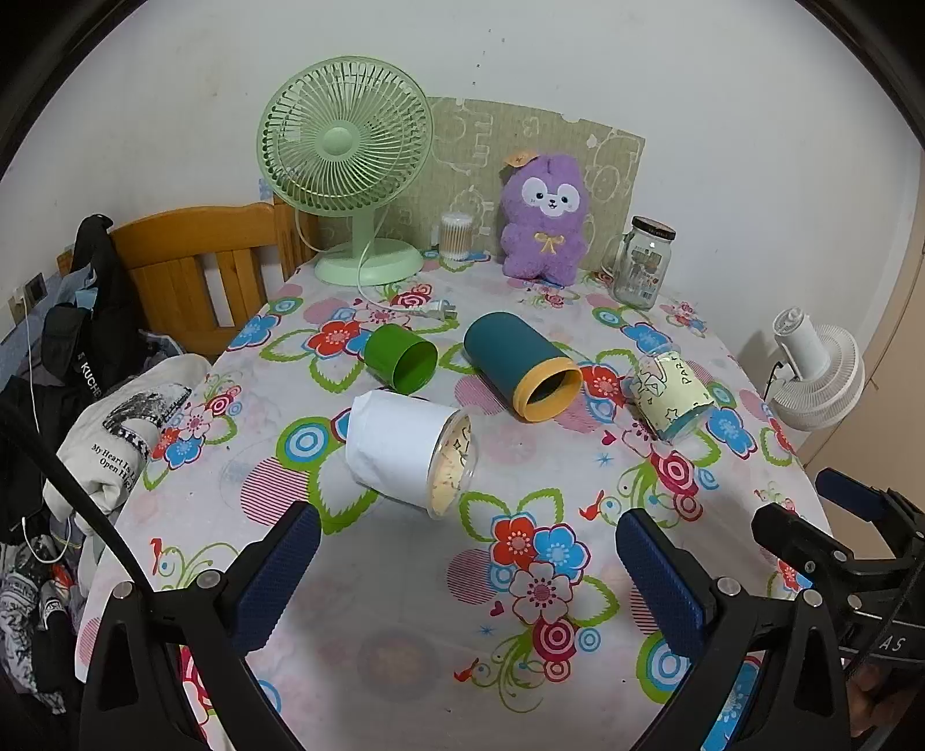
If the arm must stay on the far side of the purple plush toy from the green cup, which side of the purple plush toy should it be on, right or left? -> right
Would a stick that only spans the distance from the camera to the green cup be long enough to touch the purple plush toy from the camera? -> no
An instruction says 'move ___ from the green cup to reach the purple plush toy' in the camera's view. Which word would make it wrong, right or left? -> left
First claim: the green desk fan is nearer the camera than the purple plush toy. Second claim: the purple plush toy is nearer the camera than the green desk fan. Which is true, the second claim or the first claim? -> the first claim
